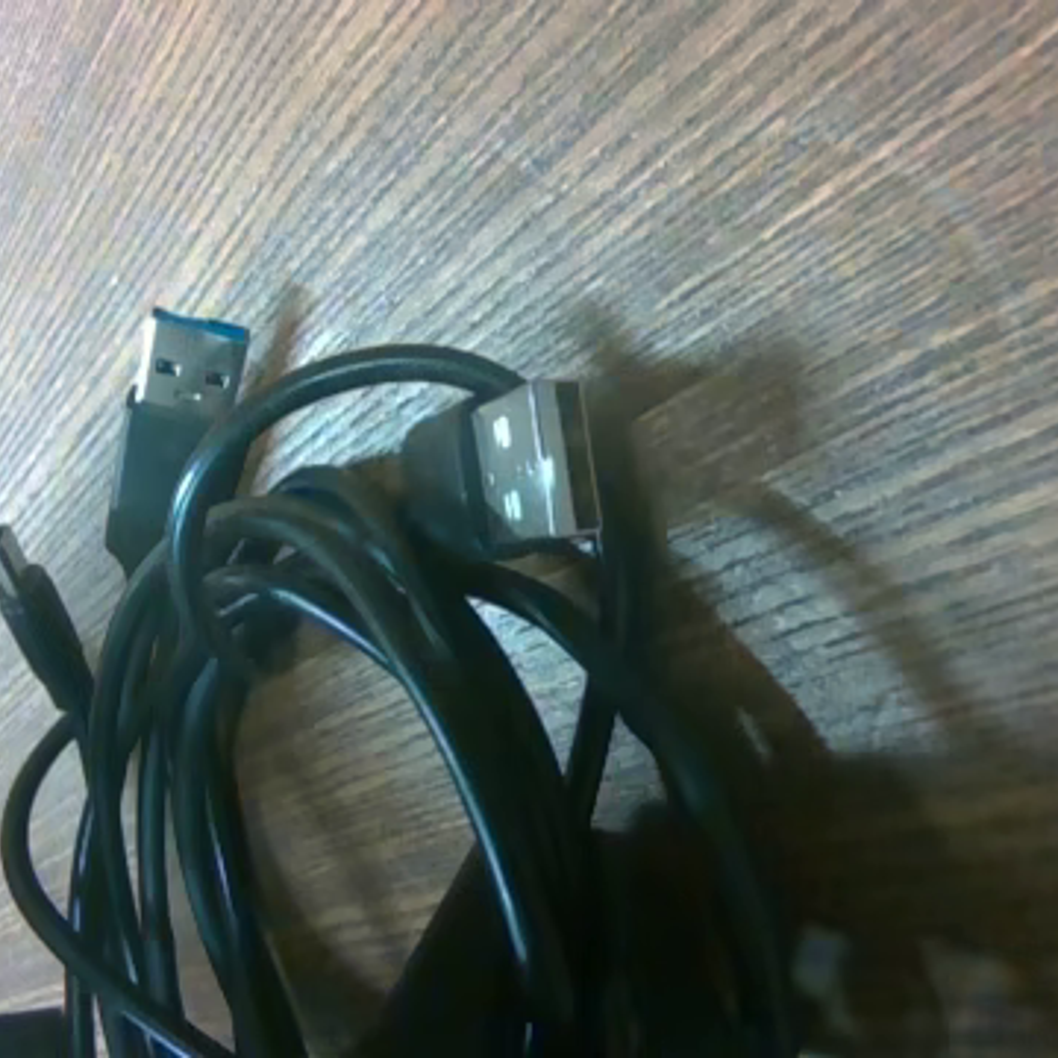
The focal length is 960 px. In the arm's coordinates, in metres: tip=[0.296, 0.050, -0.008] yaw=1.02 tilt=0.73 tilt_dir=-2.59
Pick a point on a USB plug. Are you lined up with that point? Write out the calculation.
USB plug: at (183, 395)
Going straight down, the gripper lands at: (595, 856)
Offset right in the image ≈ -0.063 m
Offset up in the image ≈ 0.048 m
Image right, in the arm's axes = (cos(yaw), sin(yaw)) = (cos(1.02), sin(1.02)) = (0.523, 0.852)
Image up, in the arm's axes = (-sin(yaw), cos(yaw)) = (-0.852, 0.523)
Move = offset right × image right + offset up × image up = -0.063 × (0.523, 0.852) + 0.048 × (-0.852, 0.523) = (-0.074, -0.029) m
Goal = tip + move = (0.296, 0.050) + (-0.074, -0.029) = (0.222, 0.021) m
Distance to move = √((-0.074)² + (-0.029)²) = 0.079 m
Lined up (within 0.02 m)? 0.079 ≥ 0.02, so no
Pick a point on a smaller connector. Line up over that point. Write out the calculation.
Smaller connector: at (498, 454)
Going straight down, the gripper lands at: (595, 856)
Offset right in the image ≈ -0.003 m
Offset up in the image ≈ 0.043 m
Image right, in the arm's axes = (cos(yaw), sin(yaw)) = (cos(1.02), sin(1.02)) = (0.523, 0.852)
Image up, in the arm's axes = (-sin(yaw), cos(yaw)) = (-0.852, 0.523)
Move = offset right × image right + offset up × image up = -0.003 × (0.523, 0.852) + 0.043 × (-0.852, 0.523) = (-0.038, 0.020) m
Goal = tip + move = (0.296, 0.050) + (-0.038, 0.020) = (0.258, 0.070) m
Distance to move = √((-0.038)² + 0.020²) = 0.043 m
Lined up to begin with (within 0.02 m)? 0.043 ≥ 0.02, so no
